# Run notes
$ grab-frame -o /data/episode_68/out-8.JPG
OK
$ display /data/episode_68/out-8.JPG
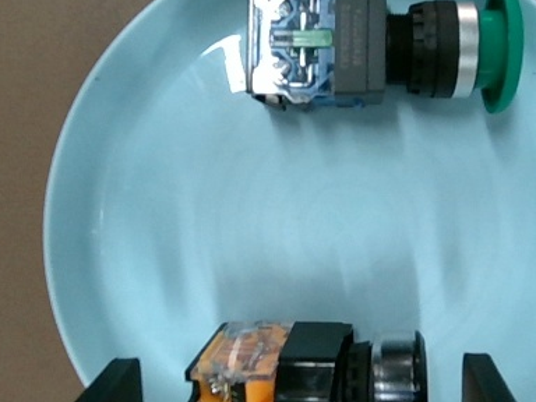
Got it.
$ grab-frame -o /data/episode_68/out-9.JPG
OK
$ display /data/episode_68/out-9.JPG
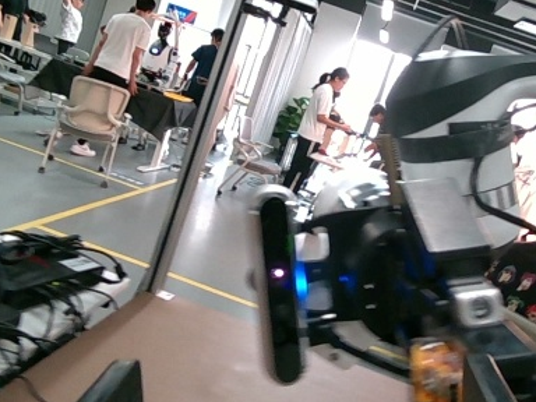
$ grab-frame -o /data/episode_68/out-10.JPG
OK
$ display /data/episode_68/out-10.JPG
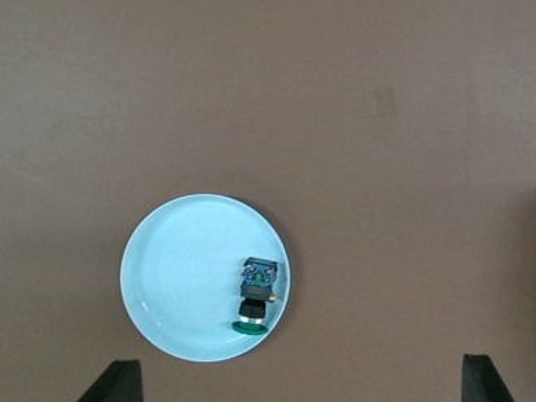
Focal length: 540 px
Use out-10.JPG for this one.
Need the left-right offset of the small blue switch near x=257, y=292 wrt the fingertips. Left 7.8 centimetres.
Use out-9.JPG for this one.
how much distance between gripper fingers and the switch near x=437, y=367 ~13.5 centimetres.
